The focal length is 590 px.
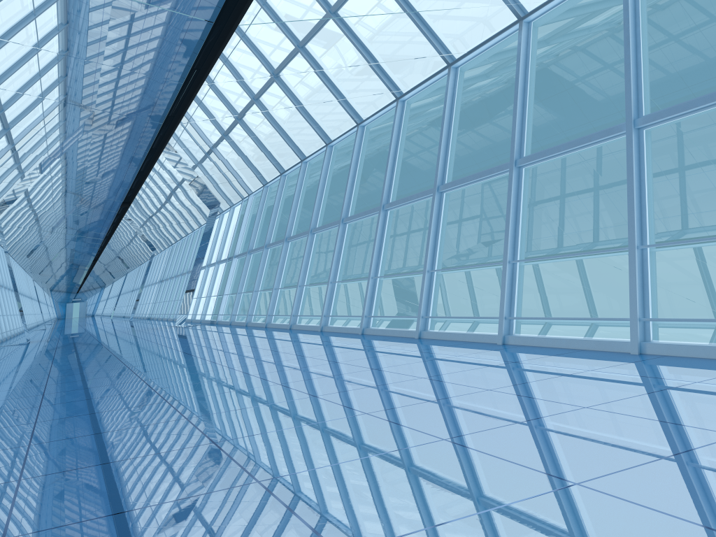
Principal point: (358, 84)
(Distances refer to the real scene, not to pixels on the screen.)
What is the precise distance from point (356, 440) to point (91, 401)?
351 centimetres

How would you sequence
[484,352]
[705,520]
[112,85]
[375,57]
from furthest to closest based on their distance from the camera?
[375,57], [112,85], [484,352], [705,520]

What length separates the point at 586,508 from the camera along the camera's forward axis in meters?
2.08

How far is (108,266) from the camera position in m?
43.8

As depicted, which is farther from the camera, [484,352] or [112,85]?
[112,85]

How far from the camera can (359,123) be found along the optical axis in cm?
1405

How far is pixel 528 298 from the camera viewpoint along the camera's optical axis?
42663mm

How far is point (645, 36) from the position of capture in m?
55.9

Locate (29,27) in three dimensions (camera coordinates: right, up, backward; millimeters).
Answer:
(-3753, 645, -6768)

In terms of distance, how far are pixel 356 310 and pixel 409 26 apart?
27.0 m

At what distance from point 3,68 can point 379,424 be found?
22.9 ft

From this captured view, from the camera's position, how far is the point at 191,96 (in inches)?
348

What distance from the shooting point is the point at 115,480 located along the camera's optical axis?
2.94 meters

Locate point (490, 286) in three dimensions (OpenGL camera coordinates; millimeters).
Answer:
(9123, -13929, -40761)

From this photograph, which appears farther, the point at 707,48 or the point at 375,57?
the point at 707,48

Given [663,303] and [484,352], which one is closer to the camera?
[484,352]

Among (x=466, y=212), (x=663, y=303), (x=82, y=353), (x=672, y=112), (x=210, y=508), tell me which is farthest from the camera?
(x=663, y=303)

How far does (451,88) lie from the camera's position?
1065 cm

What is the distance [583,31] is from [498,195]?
19861mm

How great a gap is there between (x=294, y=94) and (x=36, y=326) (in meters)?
33.7

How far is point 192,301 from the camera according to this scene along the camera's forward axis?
69.1ft

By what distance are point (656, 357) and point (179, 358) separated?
690cm

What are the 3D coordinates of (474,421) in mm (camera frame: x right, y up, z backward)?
(680, -1974, -3458)
